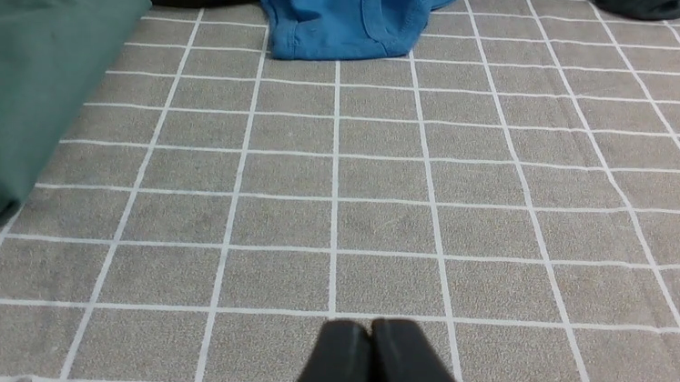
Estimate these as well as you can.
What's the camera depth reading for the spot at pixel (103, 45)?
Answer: 43.9 cm
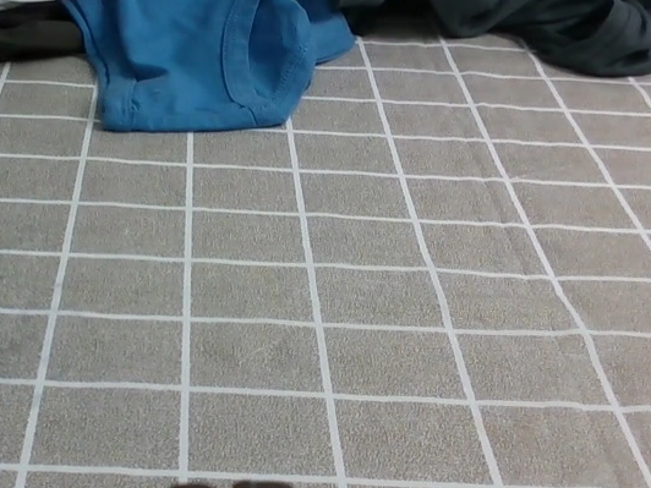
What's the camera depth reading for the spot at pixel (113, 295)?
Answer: 39.1 cm
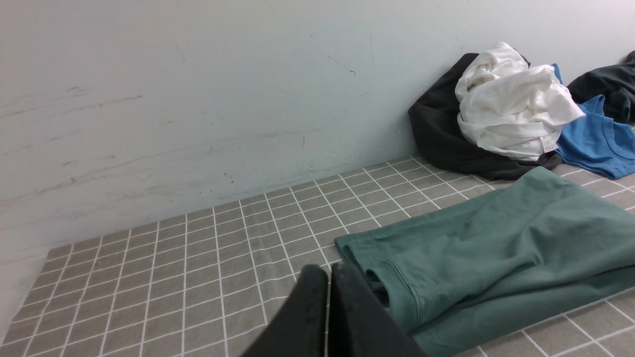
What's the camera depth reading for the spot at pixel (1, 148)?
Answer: 66.7 cm
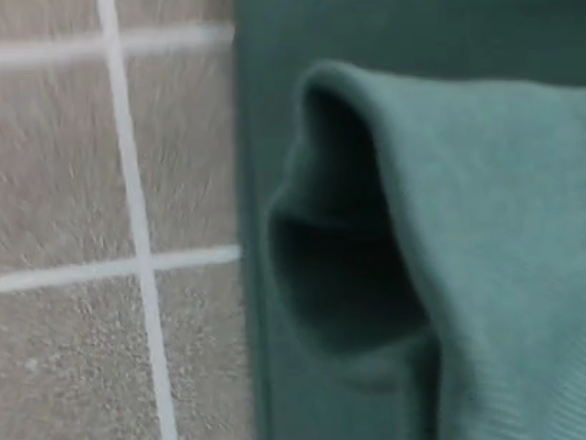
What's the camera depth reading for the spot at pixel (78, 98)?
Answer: 25.3 cm
